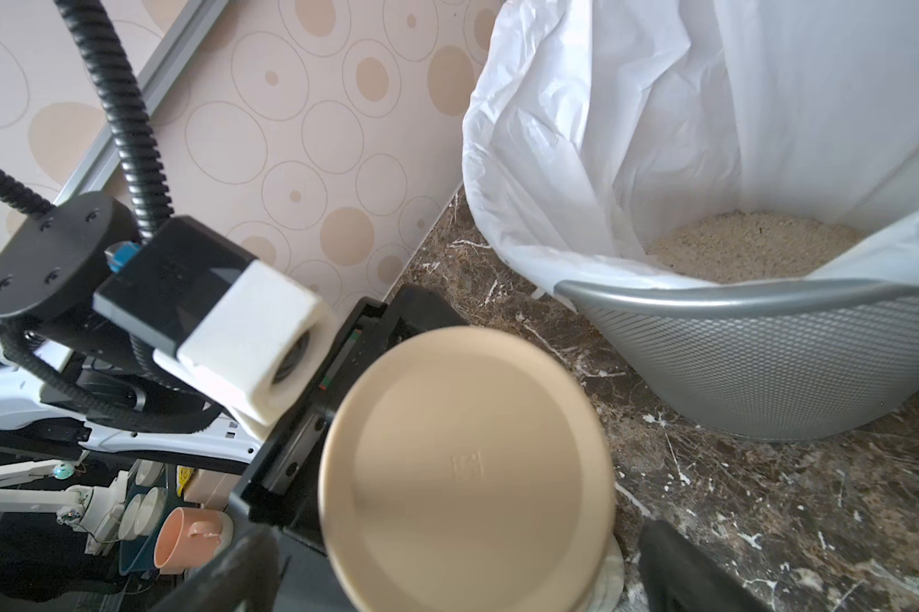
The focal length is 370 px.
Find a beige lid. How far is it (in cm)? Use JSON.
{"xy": [468, 495], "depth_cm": 10.0}
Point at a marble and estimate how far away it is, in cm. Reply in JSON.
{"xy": [846, 523], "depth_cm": 26.3}
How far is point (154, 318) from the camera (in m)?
0.087
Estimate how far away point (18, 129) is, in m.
0.434
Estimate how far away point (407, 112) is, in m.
0.682
